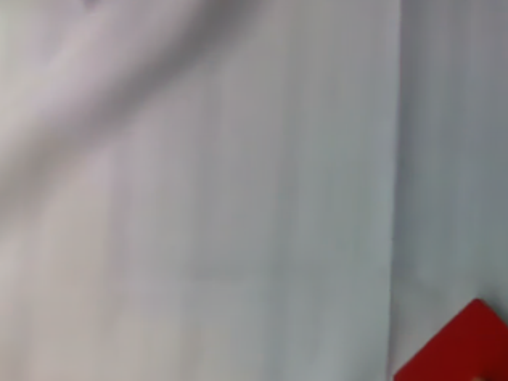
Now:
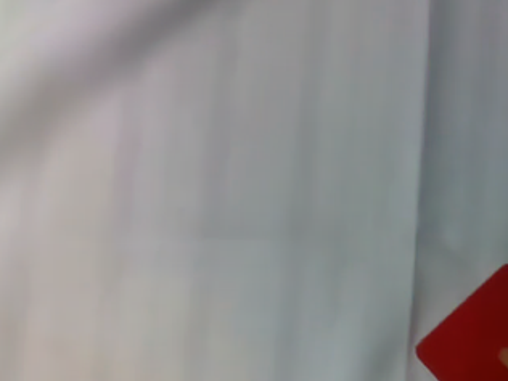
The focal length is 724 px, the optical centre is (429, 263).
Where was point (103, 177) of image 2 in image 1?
[98, 225]
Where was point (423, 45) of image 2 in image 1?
[394, 94]
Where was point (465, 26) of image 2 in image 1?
[432, 75]
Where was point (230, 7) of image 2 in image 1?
[213, 63]
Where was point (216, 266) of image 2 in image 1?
[205, 305]
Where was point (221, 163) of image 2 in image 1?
[207, 209]
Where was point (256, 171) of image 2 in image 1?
[240, 215]
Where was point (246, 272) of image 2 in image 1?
[234, 310]
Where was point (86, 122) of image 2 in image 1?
[81, 175]
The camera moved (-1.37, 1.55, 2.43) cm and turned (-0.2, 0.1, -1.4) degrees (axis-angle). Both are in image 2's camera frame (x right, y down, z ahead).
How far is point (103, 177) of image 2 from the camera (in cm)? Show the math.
Same point in image 1: (98, 225)
Lens distortion: small
Corrected for the turn = (98, 225) rotated by (0.2, -0.1, 1.4) degrees = (97, 214)
Parallax in y = 214 - 177 = 37 px
Pixels from centre = 214 - 263 = -49 px
Depth = (focal length * move down - pixels from centre * move ahead) / parallax = (724 * 1.55 - (-49) * 2.43) / 37 = (1122.2 - (-119.07)) / 37 = 1241.27 / 37 = 33.5 cm
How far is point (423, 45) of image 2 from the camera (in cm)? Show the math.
Same point in image 1: (394, 94)
Lens distortion: small
Corrected for the turn = (394, 94) rotated by (0.2, -0.1, 1.4) degrees = (397, 90)
Parallax in y = 90 - 45 = 45 px
Pixels from centre = 90 - 263 = -173 px
Depth = (focal length * move down - pixels from centre * move ahead) / parallax = (724 * 1.55 - (-173) * 2.43) / 45 = (1122.2 - (-420.39)) / 45 = 1542.59 / 45 = 34.3 cm
